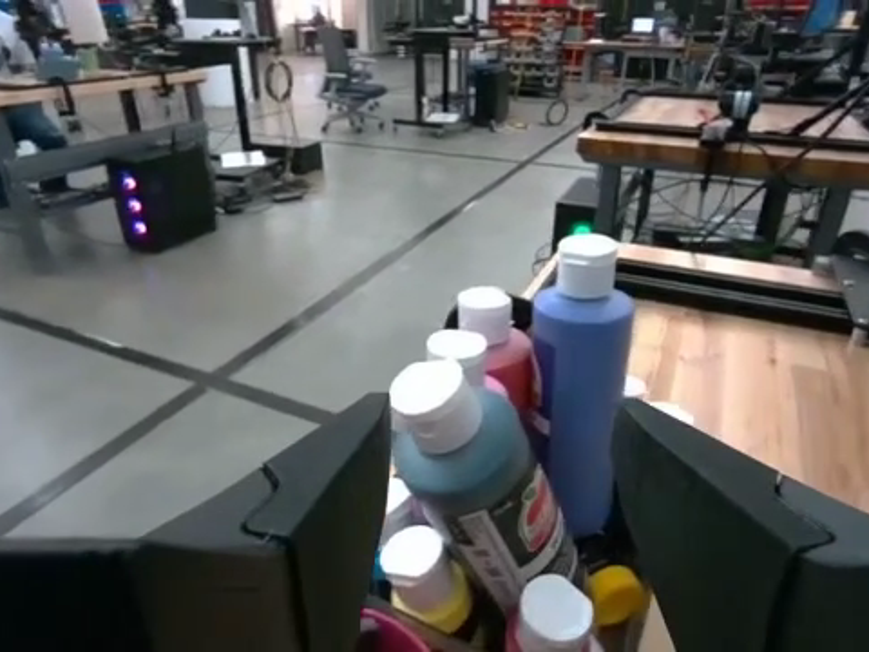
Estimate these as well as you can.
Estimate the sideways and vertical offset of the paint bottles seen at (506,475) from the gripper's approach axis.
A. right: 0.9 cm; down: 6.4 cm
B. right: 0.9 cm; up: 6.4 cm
A.
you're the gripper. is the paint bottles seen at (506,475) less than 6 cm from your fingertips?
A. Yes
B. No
B.
